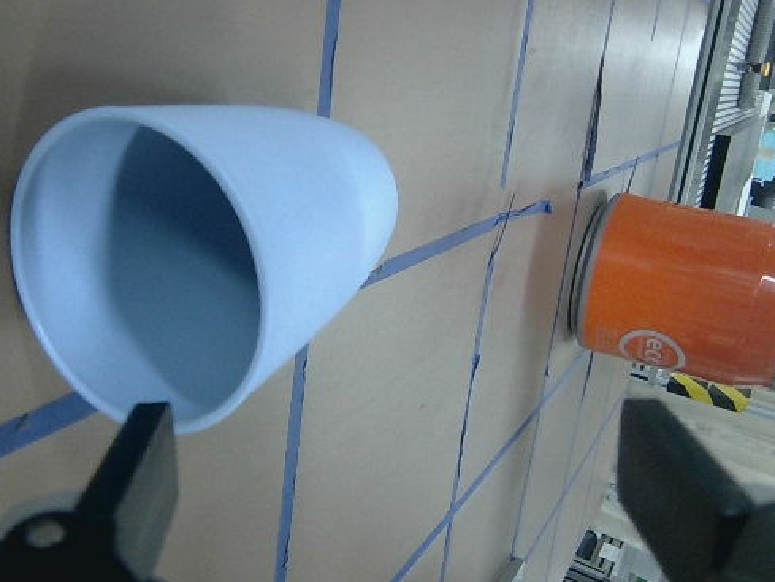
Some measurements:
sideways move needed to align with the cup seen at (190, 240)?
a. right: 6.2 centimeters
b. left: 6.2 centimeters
b. left: 6.2 centimeters
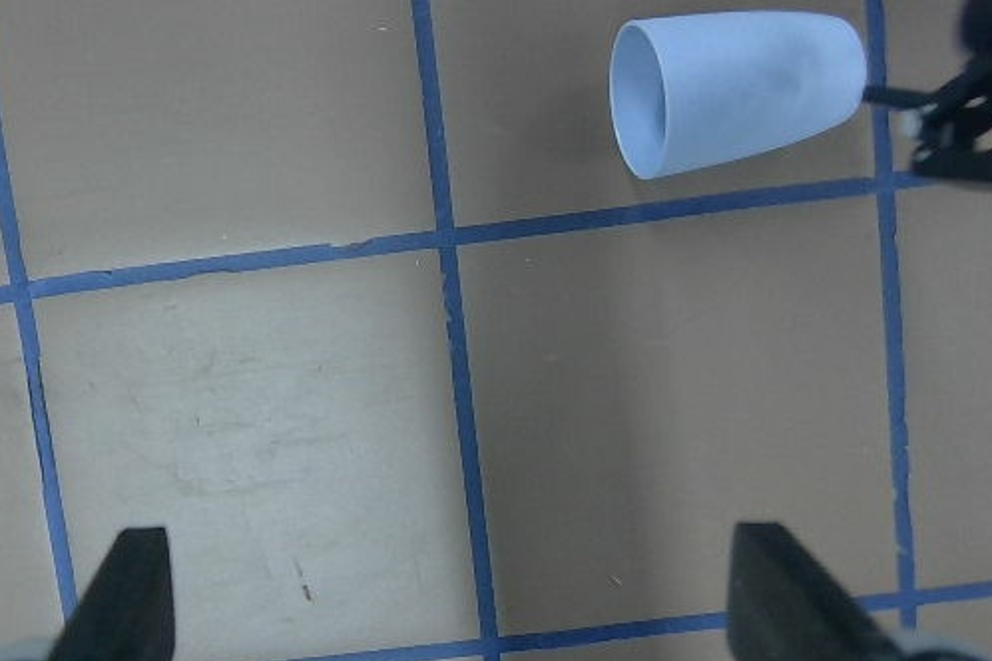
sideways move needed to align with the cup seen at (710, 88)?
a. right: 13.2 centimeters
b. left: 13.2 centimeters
a. right: 13.2 centimeters
